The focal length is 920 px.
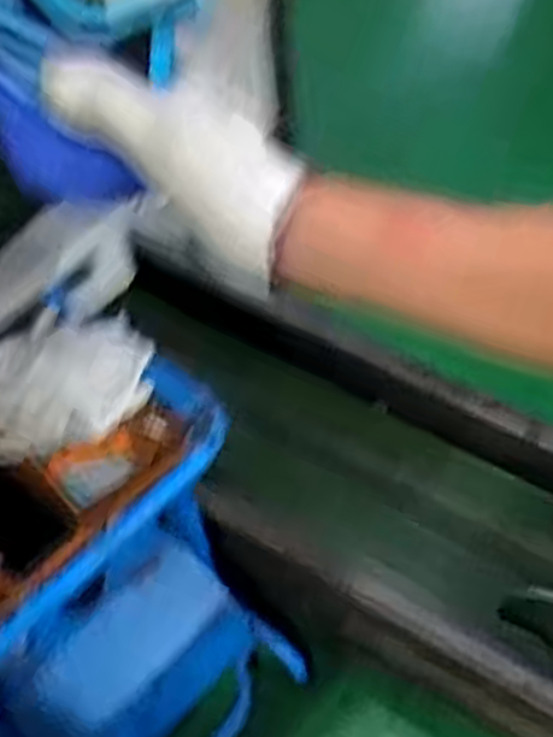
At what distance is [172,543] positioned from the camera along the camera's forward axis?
1.265 metres

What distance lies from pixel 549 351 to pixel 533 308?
2.5cm

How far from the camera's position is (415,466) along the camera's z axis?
146.0cm

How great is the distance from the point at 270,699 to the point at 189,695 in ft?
0.559

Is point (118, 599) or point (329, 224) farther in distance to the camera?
point (118, 599)

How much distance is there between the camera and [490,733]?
1.281 metres

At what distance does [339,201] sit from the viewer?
47.6 centimetres

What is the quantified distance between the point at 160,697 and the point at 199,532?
0.771 feet

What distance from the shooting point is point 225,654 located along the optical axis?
129.3 centimetres

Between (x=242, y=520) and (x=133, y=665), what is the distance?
0.803 feet

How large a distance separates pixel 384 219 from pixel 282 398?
1.060 metres

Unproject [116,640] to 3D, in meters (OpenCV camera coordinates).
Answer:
(-0.215, 0.363, 1.192)

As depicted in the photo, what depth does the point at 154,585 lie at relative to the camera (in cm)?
124.2

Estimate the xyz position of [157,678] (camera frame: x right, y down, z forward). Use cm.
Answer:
(-16.3, 42.2, 120.8)

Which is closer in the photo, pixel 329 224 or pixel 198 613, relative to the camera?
pixel 329 224

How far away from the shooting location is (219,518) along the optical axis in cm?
127.7

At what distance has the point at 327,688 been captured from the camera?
4.442ft

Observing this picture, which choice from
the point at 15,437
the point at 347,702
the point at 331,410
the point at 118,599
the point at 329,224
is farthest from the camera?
the point at 331,410

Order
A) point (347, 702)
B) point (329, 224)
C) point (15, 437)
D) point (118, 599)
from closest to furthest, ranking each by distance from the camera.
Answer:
point (329, 224) → point (15, 437) → point (118, 599) → point (347, 702)

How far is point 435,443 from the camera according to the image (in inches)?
58.32

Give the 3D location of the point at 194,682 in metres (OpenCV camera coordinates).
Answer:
(-0.115, 0.438, 1.235)

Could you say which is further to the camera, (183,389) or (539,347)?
(183,389)

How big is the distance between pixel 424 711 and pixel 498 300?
1025 mm
